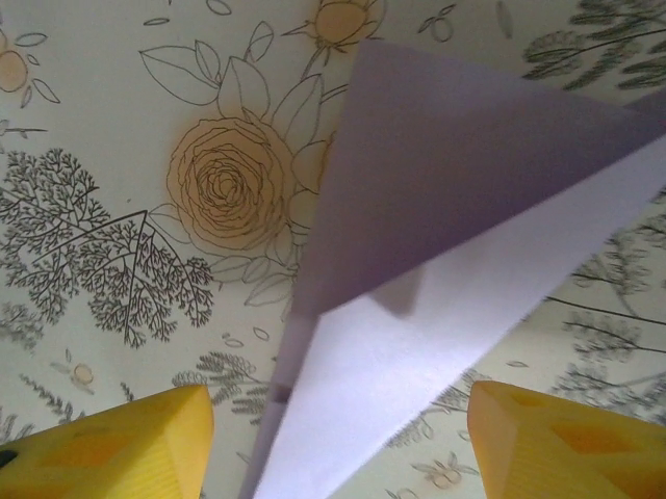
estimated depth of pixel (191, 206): 5in.
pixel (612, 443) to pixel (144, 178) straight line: 5in.
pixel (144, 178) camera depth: 5in.
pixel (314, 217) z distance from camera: 5in.
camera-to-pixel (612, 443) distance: 3in.
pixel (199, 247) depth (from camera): 5in.
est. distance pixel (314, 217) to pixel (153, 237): 2in.
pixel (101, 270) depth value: 5in.
